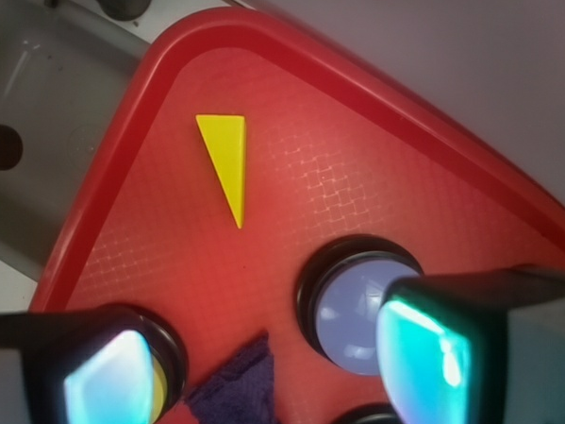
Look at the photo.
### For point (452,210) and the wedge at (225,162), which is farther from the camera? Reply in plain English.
Given point (452,210) and the wedge at (225,162), the farther one from the lens is point (452,210).

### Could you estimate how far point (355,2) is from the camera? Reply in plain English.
The distance from the camera to point (355,2) is 17.6 centimeters.

